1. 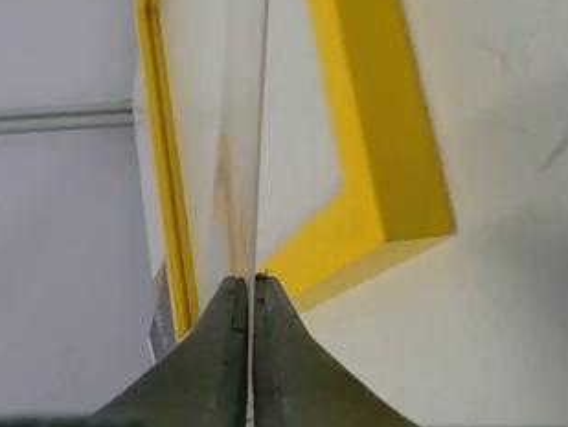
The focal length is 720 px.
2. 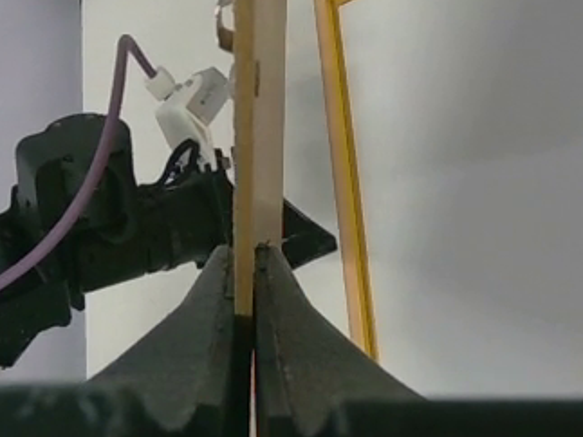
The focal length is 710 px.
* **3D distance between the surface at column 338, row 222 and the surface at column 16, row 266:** 317 mm
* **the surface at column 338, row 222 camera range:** 653 mm
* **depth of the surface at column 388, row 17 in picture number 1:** 193 mm
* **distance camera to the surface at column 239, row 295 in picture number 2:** 109 mm
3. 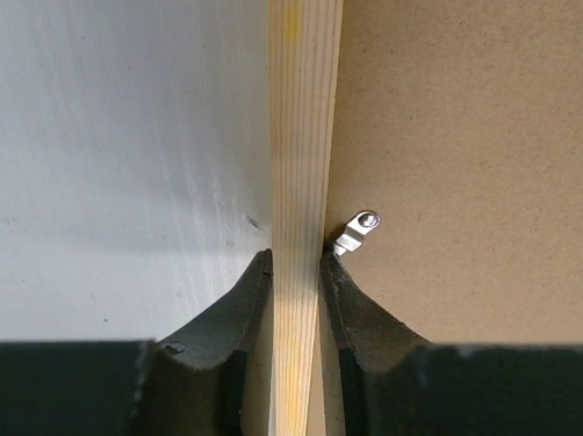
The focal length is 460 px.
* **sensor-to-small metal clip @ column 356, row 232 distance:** 163 mm
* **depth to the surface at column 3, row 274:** 191 mm
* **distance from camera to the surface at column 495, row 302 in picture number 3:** 182 mm
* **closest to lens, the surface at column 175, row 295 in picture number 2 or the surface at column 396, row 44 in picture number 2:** the surface at column 396, row 44 in picture number 2
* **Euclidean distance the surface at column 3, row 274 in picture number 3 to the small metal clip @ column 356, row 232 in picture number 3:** 147 mm
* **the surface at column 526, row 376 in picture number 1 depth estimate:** 156 mm
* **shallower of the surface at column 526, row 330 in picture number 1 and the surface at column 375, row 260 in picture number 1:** the surface at column 526, row 330 in picture number 1
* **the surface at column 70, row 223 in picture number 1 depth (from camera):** 983 mm
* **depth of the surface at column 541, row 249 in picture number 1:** 148 mm
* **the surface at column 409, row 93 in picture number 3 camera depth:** 125 mm
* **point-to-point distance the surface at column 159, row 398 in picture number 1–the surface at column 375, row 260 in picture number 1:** 125 mm
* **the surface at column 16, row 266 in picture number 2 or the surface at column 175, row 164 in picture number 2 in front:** the surface at column 16, row 266 in picture number 2
